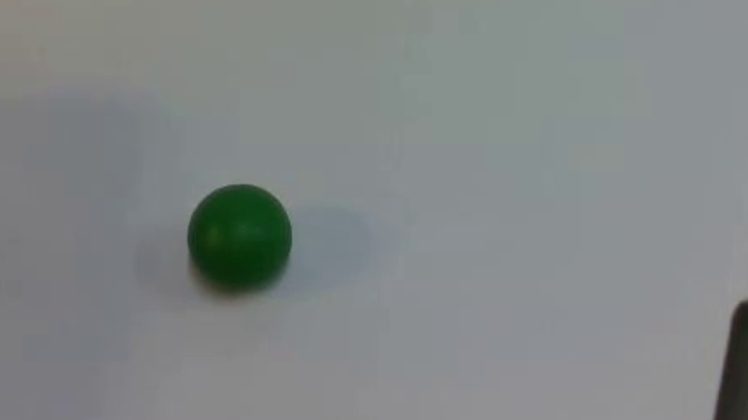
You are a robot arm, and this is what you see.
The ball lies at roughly 42.4cm from the camera.
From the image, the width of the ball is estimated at 4.3cm.
